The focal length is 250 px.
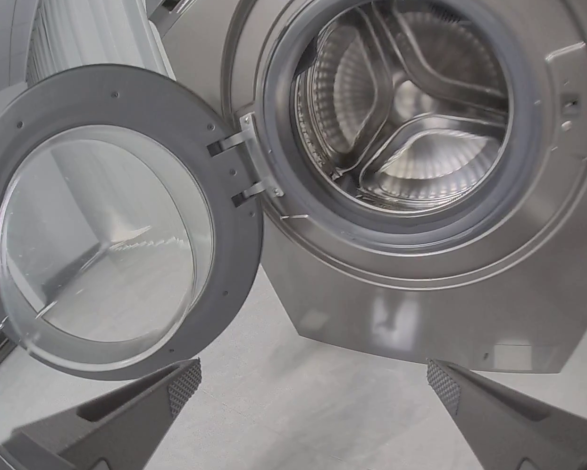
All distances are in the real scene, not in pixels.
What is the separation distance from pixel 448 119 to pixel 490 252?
316 mm

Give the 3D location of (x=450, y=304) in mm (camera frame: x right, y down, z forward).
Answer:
(227, 102, 310)

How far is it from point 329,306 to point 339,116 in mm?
421

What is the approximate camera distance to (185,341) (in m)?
0.339

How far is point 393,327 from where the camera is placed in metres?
0.398

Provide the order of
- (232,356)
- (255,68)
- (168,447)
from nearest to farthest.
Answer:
(255,68), (168,447), (232,356)

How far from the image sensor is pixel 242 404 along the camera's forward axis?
0.508m

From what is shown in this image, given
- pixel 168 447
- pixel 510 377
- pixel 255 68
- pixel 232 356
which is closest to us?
pixel 255 68

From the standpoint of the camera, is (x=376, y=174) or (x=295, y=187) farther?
(x=376, y=174)

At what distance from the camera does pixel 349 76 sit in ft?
1.510

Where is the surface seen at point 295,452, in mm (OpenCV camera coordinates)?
(-2, 414, 373)

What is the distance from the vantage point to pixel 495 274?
24.8cm

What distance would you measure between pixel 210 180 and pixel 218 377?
55.3 centimetres

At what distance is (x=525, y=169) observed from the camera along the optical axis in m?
0.180

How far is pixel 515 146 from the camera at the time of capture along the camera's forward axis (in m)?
0.183

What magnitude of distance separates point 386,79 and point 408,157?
17.3 cm

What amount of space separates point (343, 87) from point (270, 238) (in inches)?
14.21

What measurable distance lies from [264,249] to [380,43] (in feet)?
1.534

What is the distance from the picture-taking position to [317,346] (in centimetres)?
58.5

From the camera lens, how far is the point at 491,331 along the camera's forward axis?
0.954 feet

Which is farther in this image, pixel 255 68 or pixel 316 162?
pixel 316 162

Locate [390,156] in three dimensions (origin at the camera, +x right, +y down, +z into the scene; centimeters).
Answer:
(22.0, -18.1, 52.2)

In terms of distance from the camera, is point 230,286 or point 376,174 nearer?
point 230,286
